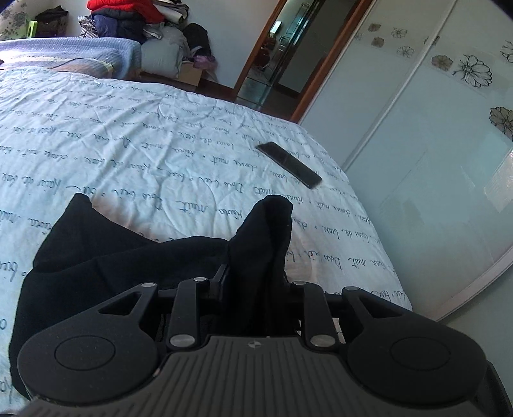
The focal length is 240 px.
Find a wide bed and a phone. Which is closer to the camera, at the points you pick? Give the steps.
Wide bed: at (160, 135), depth ≈ 41.9 cm
Phone: at (288, 164), depth ≈ 53.9 cm
Depths: 41.9 < 53.9
Answer: wide bed
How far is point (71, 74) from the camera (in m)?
0.457
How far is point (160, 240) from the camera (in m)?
0.276
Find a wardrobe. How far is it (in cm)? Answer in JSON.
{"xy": [432, 128], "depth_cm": 61.4}
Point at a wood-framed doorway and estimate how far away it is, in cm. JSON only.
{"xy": [282, 54], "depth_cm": 366.1}
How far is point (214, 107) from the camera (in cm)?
60.9
